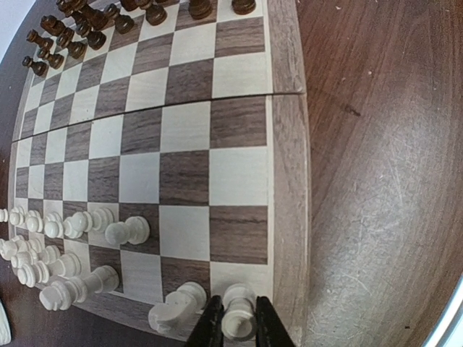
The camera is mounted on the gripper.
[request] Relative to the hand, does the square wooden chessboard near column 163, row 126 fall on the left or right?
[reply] Left
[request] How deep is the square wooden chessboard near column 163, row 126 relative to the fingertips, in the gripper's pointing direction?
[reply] 73 millimetres
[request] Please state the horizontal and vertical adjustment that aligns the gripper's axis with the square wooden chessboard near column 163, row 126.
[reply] Left 46 millimetres, up 59 millimetres
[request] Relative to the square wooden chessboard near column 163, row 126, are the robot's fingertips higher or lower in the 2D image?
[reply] Lower
